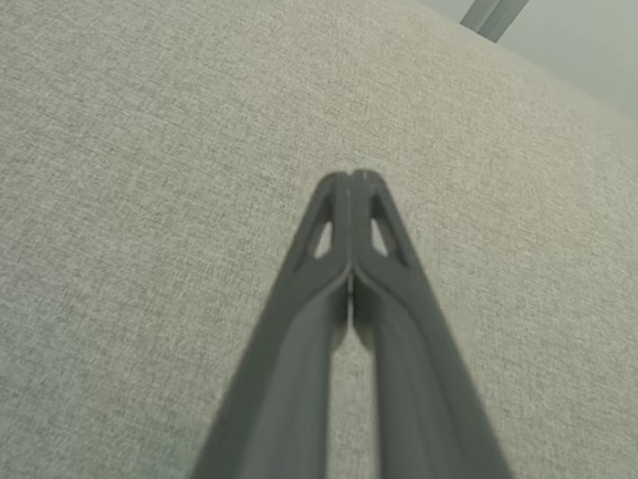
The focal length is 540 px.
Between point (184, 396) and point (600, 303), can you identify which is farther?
point (600, 303)

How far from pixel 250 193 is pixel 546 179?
182 millimetres

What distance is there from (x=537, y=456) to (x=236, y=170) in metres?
0.151

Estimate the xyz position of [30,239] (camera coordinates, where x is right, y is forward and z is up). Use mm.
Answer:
(-87, 165, 0)

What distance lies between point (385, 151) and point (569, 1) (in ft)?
1.905

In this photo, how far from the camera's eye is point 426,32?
362 millimetres

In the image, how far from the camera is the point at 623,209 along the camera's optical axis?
12.54 inches

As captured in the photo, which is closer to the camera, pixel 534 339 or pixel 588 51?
pixel 534 339

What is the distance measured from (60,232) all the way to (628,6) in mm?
758

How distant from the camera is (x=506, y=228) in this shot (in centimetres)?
25.9

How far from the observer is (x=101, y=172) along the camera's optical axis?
0.186 meters

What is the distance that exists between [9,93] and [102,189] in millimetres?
51

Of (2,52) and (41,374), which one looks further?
(2,52)

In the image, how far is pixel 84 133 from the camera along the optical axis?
191mm

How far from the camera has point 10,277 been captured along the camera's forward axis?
0.158m

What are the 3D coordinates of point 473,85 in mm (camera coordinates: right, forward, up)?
(100, 337, 99)

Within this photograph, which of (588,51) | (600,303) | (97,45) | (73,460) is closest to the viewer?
(73,460)

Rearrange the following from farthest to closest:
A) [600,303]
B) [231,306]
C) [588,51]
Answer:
1. [588,51]
2. [600,303]
3. [231,306]

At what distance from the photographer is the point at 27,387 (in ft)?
0.486

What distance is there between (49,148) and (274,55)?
0.402 feet

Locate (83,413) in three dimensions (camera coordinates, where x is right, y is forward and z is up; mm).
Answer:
(-62, 151, -45)

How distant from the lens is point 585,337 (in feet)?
0.785

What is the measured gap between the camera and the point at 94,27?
0.728ft
